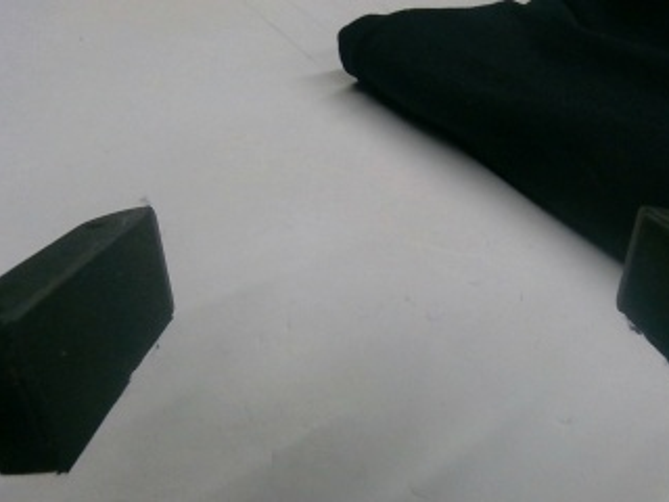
> How far is point (180, 425) from me, looking through this camera? Reply in plain English.
It's roughly 126 mm from the lens.
> Tell me the distance from the viewpoint to point (341, 323). Reply in plain English.
Maybe 144 mm.
> Let me know the depth of point (657, 176). Reply in plain English.
The camera is 158 mm from point (657, 176).
> ok so point (379, 270) and point (544, 394), which one is further away from the camera in this shot
Reply in plain English.
Point (379, 270), I'd say.
> Point (555, 310) is how far from the camera? Reply in plain English.
It's roughly 152 mm from the lens.
> is the camera less than 230 mm away from point (297, 356)
(yes/no)
Yes.
